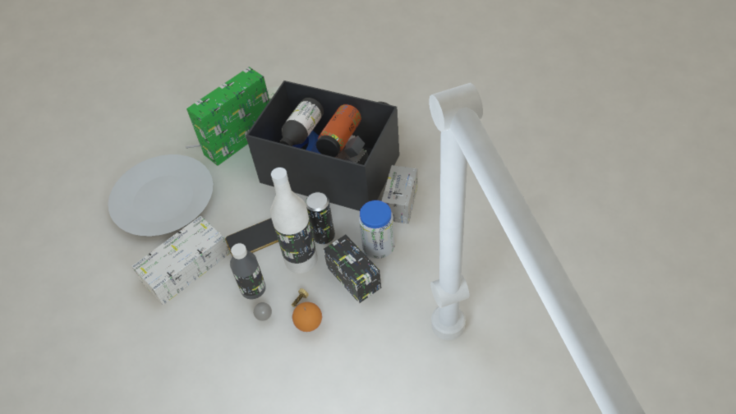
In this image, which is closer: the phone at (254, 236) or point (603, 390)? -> point (603, 390)
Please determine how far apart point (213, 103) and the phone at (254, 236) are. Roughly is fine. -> ~0.3 m
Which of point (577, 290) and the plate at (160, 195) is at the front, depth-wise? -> point (577, 290)
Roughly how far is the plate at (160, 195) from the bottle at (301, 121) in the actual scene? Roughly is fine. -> ~0.4 m
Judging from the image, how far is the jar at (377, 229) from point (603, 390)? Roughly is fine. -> ~0.8 m
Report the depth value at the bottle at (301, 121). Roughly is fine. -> ~1.6 m
